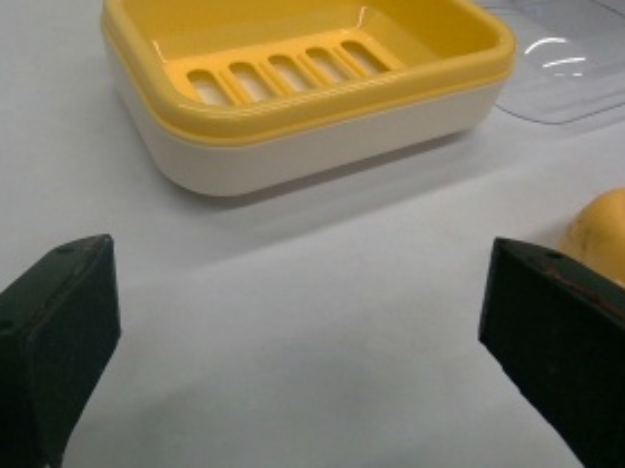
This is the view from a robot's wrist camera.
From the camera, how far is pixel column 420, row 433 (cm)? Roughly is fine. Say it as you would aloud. twelve centimetres
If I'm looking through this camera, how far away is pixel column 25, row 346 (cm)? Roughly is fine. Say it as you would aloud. six centimetres
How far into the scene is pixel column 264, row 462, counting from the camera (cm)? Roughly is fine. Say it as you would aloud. eleven centimetres
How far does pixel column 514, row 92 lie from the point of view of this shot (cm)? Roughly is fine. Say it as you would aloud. twenty-two centimetres
